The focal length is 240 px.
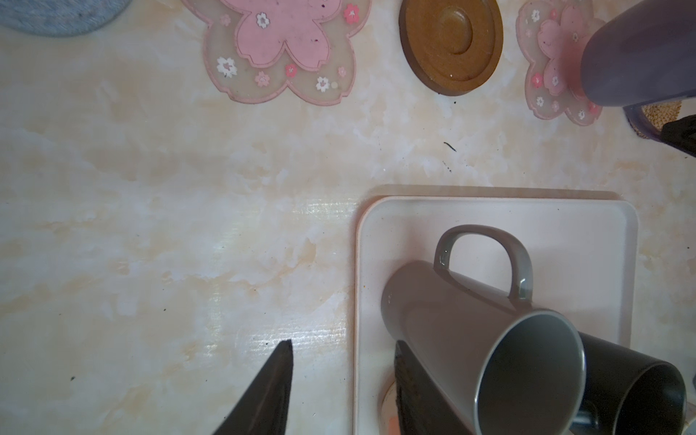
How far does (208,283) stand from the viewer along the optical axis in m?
0.191

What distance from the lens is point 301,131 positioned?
0.672 feet

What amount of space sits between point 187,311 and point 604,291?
0.477 meters

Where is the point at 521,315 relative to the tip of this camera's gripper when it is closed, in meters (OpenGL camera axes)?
(0.093, 0.001, -0.032)

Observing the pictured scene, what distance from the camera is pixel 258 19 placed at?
191mm

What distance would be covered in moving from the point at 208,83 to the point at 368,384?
0.278 m

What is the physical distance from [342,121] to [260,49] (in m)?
0.082

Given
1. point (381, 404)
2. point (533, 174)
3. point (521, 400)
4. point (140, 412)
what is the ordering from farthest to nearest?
point (533, 174)
point (381, 404)
point (140, 412)
point (521, 400)

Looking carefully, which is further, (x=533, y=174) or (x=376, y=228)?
(x=533, y=174)

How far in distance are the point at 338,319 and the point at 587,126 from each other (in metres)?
0.365

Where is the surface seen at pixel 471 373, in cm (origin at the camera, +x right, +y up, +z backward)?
(6.5, -7.7, -12.4)

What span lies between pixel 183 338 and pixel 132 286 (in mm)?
52

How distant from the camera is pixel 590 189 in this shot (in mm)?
304

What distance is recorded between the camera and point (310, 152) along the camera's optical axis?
8.18 inches

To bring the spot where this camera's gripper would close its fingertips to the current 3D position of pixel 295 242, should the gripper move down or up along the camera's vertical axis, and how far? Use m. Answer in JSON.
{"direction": "up", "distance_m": 0.027}

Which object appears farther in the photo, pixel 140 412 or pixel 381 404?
pixel 381 404

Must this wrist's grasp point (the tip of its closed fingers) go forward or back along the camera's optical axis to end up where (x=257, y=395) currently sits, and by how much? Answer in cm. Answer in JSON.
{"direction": "back", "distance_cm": 2.9}

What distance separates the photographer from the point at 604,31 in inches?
9.09

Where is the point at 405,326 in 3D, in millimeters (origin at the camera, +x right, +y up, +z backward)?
(49, -84, -193)

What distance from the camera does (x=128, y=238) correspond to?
0.175 m

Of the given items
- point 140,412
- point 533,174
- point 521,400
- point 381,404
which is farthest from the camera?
point 533,174

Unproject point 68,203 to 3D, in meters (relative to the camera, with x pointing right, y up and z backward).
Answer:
(-0.187, 0.006, -0.165)

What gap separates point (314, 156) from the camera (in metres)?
0.209

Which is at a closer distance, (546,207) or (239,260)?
(239,260)

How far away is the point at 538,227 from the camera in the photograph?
0.280 metres

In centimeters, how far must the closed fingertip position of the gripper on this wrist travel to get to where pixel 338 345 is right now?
14.1

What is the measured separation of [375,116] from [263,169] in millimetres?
109
